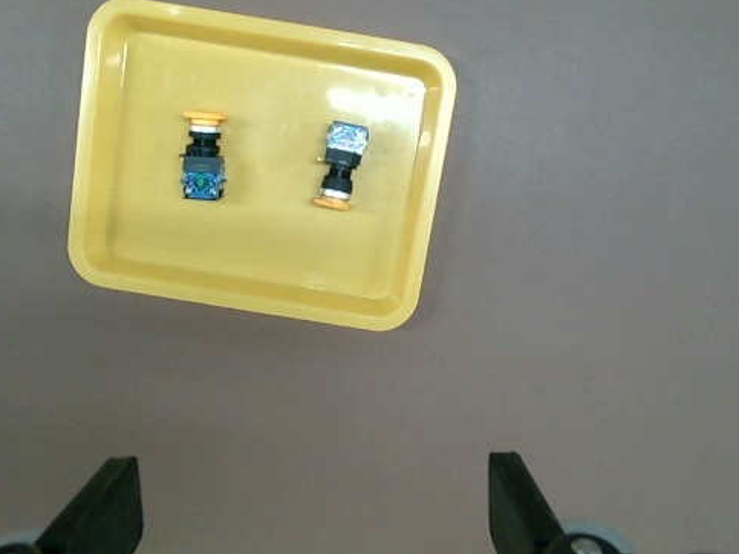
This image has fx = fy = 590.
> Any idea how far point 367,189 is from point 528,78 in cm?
18.0
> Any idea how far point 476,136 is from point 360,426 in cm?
30.8
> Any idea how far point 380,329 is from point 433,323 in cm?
5.8
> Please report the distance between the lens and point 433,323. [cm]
58.8
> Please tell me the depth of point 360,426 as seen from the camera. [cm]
60.8
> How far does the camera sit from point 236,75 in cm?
54.0
